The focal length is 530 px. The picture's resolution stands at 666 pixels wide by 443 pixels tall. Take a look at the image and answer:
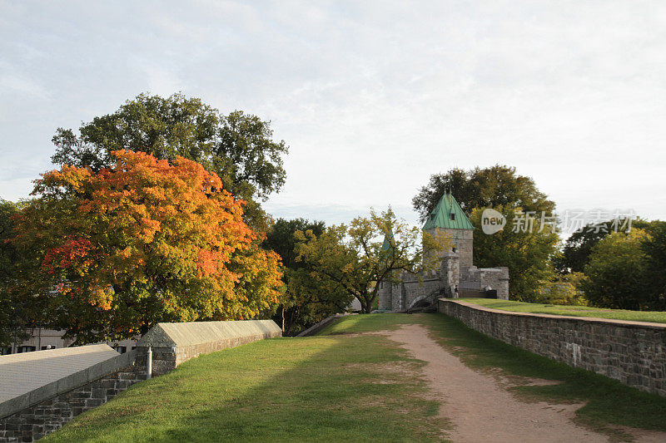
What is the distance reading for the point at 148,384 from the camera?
394 inches

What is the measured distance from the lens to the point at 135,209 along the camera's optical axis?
1850 centimetres

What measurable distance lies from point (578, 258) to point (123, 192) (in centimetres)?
5950

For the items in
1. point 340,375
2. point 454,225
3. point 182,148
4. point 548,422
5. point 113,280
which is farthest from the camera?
point 454,225

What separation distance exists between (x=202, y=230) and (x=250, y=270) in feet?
16.3

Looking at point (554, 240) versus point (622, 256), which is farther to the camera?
point (554, 240)

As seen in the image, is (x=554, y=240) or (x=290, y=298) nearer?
(x=290, y=298)

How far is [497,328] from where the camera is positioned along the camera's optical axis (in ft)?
56.1

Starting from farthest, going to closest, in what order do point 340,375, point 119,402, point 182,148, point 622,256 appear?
point 622,256 > point 182,148 > point 340,375 > point 119,402

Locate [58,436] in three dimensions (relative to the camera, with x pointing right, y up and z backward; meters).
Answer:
(-3.74, -2.94, -7.30)

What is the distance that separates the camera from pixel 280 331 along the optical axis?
79.5 feet

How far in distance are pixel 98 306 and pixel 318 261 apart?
2015cm

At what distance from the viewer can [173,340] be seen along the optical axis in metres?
11.0

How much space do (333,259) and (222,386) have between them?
1101 inches

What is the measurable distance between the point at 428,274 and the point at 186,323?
100.0 feet

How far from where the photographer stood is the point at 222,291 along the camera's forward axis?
2044cm

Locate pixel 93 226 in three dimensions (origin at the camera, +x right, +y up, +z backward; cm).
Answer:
(-842, -18, -1881)

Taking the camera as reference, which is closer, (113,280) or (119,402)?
(119,402)

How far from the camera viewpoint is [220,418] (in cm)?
750

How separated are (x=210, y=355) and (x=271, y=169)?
20925mm

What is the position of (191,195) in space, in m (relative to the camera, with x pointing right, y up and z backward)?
(-5.20, 0.95, -19.59)

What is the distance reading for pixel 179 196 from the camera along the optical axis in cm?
1975

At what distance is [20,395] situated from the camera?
37.8 feet
